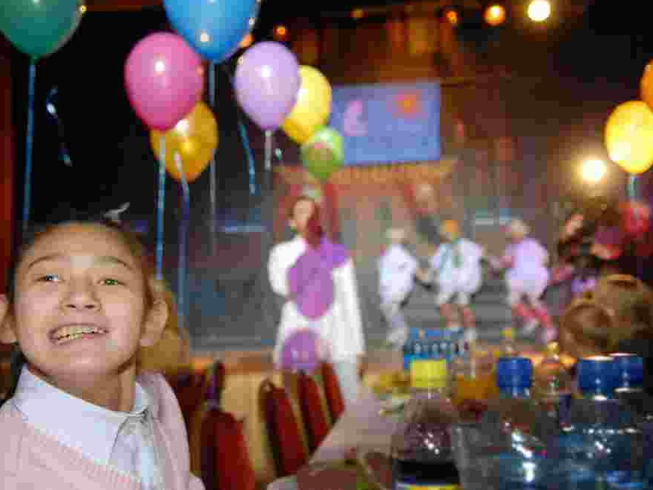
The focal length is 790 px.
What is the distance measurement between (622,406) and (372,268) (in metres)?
6.10

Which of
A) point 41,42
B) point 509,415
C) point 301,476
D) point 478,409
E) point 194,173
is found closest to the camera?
point 509,415

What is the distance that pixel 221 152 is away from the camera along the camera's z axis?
24.3ft

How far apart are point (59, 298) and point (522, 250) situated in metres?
6.54

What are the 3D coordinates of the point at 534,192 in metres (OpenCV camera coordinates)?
(1.86, -0.47, 7.13)

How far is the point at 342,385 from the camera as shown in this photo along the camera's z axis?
20.3 ft

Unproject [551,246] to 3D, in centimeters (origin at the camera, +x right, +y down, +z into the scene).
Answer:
(196, 1, 695)

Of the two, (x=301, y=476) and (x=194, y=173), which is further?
(x=194, y=173)

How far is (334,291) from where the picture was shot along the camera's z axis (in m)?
6.66

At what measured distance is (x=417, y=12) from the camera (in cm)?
733

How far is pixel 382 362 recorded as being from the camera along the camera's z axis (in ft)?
22.4

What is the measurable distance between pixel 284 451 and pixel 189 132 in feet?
11.2

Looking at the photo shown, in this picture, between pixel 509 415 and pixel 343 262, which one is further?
pixel 343 262

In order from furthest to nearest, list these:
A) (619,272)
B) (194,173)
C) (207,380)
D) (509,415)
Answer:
(619,272) > (194,173) > (207,380) > (509,415)

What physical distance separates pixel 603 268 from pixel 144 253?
21.1ft

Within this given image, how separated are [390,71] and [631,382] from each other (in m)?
6.50

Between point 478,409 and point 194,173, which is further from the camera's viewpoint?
point 194,173

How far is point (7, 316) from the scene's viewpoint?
2.57 feet

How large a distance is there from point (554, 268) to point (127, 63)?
432 cm

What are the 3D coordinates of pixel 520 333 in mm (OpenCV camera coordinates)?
(1668, 762, 6846)

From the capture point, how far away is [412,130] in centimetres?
722

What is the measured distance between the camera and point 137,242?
0.85 meters

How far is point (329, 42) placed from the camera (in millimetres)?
7390
